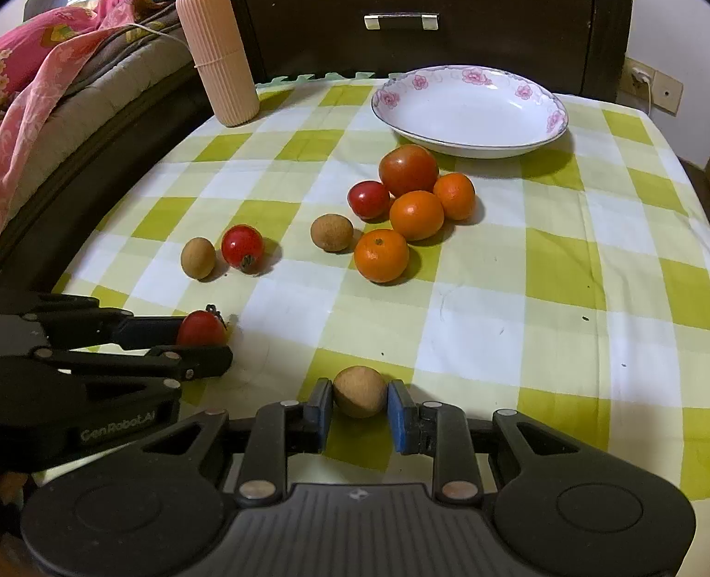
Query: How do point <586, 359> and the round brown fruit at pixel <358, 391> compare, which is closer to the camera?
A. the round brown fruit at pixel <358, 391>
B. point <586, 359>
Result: A
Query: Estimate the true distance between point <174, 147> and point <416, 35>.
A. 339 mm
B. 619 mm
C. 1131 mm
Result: A
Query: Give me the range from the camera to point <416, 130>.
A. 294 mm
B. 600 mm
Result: A
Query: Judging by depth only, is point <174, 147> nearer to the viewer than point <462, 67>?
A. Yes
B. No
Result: B
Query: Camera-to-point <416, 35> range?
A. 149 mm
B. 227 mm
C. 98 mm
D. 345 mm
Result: D
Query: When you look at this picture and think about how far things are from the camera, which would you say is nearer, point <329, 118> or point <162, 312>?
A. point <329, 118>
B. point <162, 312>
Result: B
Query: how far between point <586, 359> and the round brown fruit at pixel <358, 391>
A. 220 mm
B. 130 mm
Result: B
